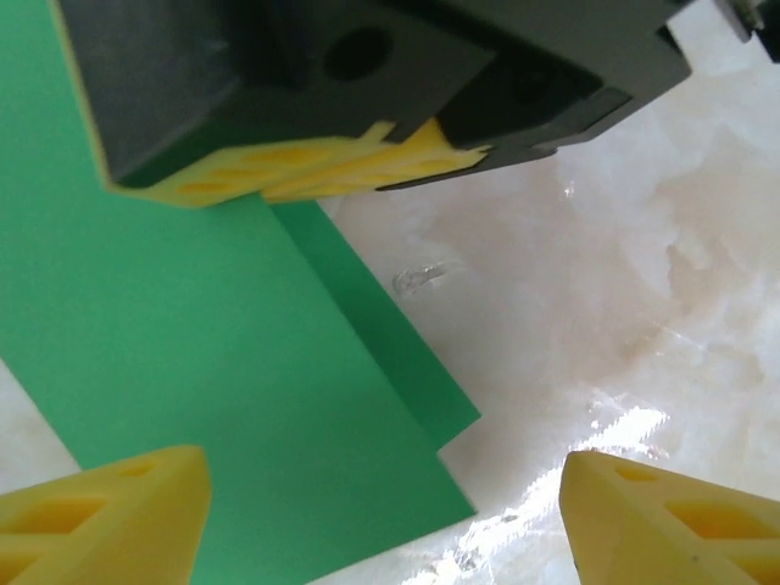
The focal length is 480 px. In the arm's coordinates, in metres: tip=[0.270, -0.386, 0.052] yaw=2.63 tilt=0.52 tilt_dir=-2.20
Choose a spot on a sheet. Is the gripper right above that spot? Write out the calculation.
Sheet: at (219, 354)
Where the gripper would land: (385, 467)
Gap right in the picture ≈ -0.036 m
Gap up in the picture ≈ 0.022 m
Picture right, in the arm's axes = (cos(yaw), sin(yaw)) = (cos(2.63), sin(2.63)) = (-0.872, 0.490)
Picture up, in the arm's axes = (-sin(yaw), cos(yaw)) = (-0.490, -0.872)
Move = gap right × picture right + gap up × picture up = -0.036 × (-0.872, 0.490) + 0.022 × (-0.490, -0.872) = (0.021, -0.037) m
Goal = tip + move = (0.270, -0.386) + (0.021, -0.037) = (0.291, -0.423) m
Length of the move = √(0.021² + (-0.037)²) = 0.043 m
Lined up (within 0.02 m)? 0.043 ≥ 0.02, so no
